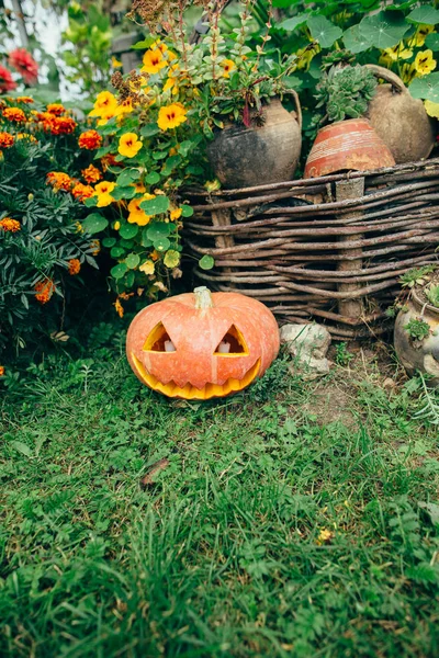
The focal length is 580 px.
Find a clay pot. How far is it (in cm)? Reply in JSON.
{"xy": [401, 118], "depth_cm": 140.1}
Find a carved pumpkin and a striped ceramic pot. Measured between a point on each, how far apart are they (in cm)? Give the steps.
Carved pumpkin: at (202, 343), depth ≈ 121.0 cm
Striped ceramic pot: at (347, 149), depth ≈ 131.9 cm
Difference across the image ≈ 55.0 cm
Depth difference = 131.9 − 121.0 = 10.9 cm
Distance = √(difference across the image² + depth difference²) = √(55.0² + 10.9²) = 56.1 cm
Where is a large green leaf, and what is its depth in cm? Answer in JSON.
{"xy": [383, 29], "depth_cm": 141.5}
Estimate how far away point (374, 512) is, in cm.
99.2
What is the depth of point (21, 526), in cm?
101.5
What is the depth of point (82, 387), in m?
1.388
